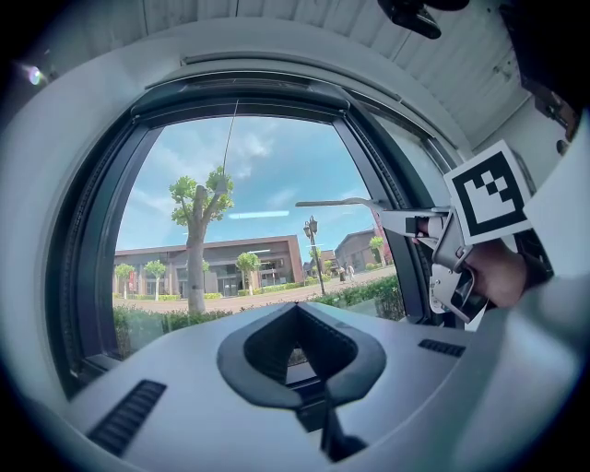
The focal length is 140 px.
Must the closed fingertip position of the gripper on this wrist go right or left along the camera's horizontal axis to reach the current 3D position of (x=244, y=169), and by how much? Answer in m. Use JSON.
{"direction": "left", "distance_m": 0.142}

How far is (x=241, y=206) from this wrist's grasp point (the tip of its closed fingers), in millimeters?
266

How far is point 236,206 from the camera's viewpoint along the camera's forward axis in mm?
305

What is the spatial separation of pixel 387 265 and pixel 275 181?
0.37 metres

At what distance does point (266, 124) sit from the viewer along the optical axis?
417 mm

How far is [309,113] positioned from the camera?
423mm

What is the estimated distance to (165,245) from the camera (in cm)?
24.0

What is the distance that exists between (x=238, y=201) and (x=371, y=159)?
0.40 meters

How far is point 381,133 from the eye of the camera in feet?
1.16

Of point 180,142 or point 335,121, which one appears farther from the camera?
point 335,121

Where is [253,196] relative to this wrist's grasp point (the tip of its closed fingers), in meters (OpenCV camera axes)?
(-0.107, -0.146, 0.213)

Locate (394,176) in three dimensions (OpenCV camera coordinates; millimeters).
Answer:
(267, -158, 314)

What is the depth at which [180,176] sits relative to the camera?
11.54 inches

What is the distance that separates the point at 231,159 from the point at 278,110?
256mm

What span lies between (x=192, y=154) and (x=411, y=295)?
70.4 centimetres

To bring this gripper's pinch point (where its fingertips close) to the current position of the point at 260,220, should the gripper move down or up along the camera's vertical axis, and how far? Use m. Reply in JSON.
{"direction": "up", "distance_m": 0.085}

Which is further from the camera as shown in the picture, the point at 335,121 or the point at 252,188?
the point at 335,121

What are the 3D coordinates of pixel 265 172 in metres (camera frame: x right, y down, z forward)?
(-0.078, -0.167, 0.352)

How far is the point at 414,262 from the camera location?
0.27 metres

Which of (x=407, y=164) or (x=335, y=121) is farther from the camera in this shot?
(x=335, y=121)

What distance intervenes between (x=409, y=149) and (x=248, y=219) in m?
1.65

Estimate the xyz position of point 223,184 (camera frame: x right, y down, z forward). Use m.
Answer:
(-0.114, -0.080, 0.202)

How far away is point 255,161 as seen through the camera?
14.05 inches

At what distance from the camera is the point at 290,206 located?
336 mm

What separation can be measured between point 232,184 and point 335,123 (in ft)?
1.63
